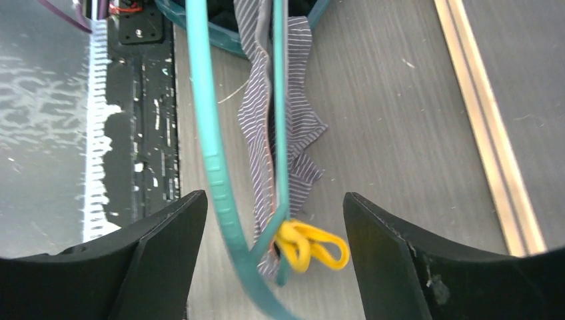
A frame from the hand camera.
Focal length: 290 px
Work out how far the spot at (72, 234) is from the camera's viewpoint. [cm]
38.2 centimeters, roughly.
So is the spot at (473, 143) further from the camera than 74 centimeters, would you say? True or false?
false
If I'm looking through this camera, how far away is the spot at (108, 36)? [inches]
It's 18.1 inches away.
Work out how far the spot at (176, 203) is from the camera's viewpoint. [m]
Depth: 0.125 meters.
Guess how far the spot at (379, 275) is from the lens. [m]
0.099 meters.
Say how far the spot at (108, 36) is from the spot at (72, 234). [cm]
The distance is about 31.0 centimeters.
